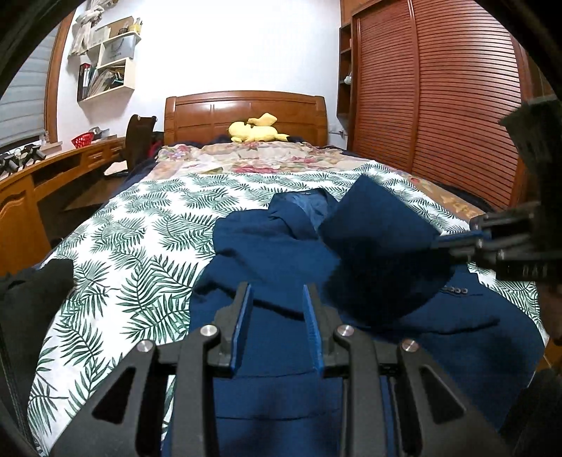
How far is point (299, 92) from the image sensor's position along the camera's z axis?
1.754 m

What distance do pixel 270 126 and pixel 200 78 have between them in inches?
32.22

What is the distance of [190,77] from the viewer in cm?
143.4

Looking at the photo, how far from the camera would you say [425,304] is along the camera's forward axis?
0.237 meters

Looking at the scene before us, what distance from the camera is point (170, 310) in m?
0.244

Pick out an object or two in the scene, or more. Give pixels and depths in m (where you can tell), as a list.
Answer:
- slatted wardrobe (439, 98): 0.725 m
- leaf-print bedspread (140, 253): 0.349 m
- wooden headboard (246, 109): 1.638 m
- yellow plush toy (256, 128): 1.581 m
- dark blue suit jacket (281, 267): 0.314 m
- dark garment (31, 295)

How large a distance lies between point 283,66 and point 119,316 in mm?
2194

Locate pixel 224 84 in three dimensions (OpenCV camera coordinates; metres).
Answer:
(-0.495, -1.349, 1.556)

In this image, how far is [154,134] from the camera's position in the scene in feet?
4.480

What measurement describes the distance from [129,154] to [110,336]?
1.171 metres

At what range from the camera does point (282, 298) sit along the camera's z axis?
26.0cm

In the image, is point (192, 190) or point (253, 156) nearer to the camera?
point (192, 190)

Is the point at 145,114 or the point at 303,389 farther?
the point at 145,114

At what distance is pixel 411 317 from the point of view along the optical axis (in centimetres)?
22.3

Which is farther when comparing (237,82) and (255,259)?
(237,82)

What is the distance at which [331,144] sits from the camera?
2.069m

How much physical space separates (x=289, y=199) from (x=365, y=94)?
1485 millimetres

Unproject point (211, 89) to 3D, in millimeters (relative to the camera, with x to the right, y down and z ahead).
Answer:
(-603, -1299, 1548)
